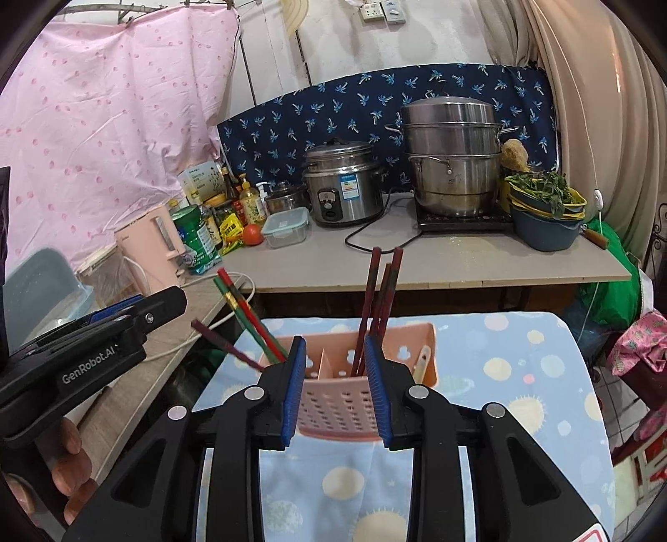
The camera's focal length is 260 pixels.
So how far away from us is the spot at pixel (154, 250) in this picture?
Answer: Approximately 56.5 cm
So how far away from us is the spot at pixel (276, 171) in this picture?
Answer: Approximately 108.3 cm
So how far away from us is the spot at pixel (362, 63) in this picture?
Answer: Approximately 78.7 cm
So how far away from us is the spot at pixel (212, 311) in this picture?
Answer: Approximately 52.3 cm
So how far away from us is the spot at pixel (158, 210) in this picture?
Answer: Approximately 53.8 cm
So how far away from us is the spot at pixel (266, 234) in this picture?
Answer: Approximately 75.6 cm
